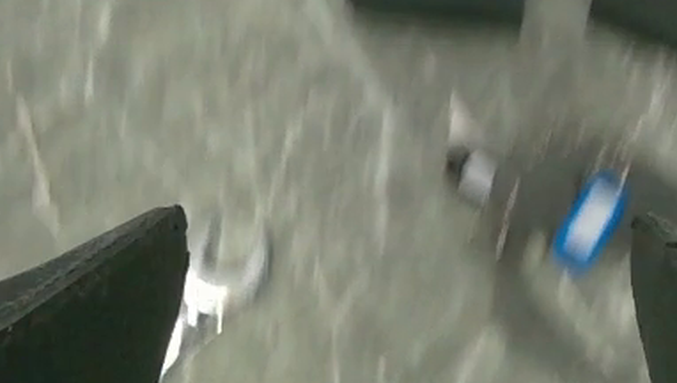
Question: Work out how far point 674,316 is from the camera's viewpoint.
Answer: 11.7 cm

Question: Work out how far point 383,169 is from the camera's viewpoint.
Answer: 42.0 cm

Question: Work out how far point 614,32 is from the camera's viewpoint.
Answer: 40.3 cm

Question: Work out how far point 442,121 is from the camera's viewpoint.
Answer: 41.9 cm

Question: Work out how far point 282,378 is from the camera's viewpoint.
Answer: 40.3 cm

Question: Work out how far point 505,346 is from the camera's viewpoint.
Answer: 38.1 cm

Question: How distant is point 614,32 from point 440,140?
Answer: 11.4 cm

